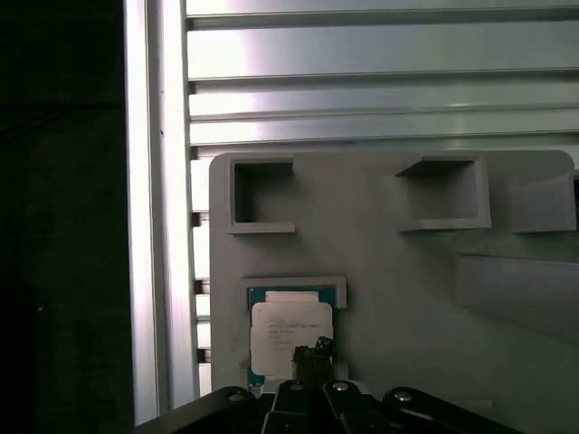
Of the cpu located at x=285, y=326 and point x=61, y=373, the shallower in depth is the cpu located at x=285, y=326.
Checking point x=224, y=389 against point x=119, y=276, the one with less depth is point x=224, y=389.
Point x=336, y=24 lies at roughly 22.1 cm from the camera.
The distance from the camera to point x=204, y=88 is 21.9 cm.
